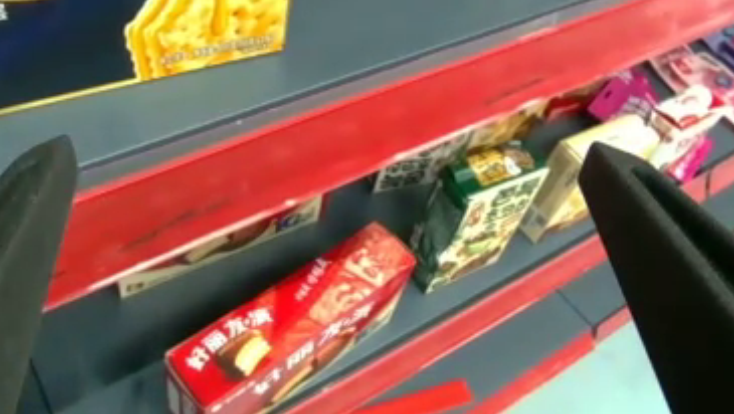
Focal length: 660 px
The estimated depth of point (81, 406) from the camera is 55.6 centimeters.
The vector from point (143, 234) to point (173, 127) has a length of 4.2 centimeters.
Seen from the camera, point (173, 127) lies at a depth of 24.6 centimeters.
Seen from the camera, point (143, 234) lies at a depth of 24.2 centimeters.
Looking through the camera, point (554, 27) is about 34.2 centimeters away.
